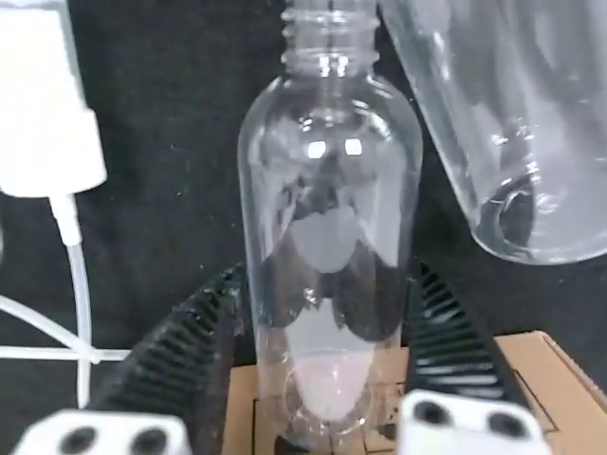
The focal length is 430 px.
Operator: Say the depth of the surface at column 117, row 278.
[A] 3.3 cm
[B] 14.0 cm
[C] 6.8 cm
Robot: B
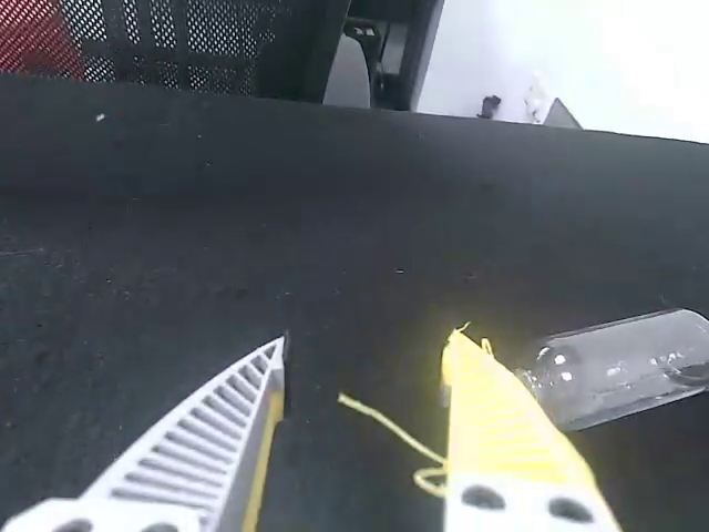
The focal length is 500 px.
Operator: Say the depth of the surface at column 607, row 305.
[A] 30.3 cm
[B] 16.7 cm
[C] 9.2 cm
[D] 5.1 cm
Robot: A
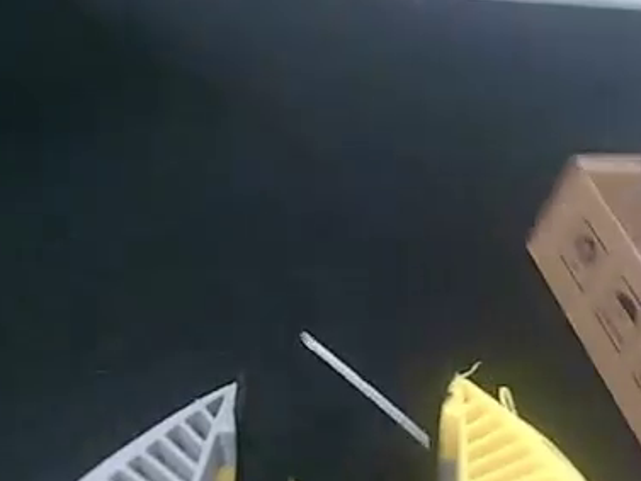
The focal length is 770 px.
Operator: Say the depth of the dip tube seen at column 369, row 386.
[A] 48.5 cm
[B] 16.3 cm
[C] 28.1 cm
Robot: C
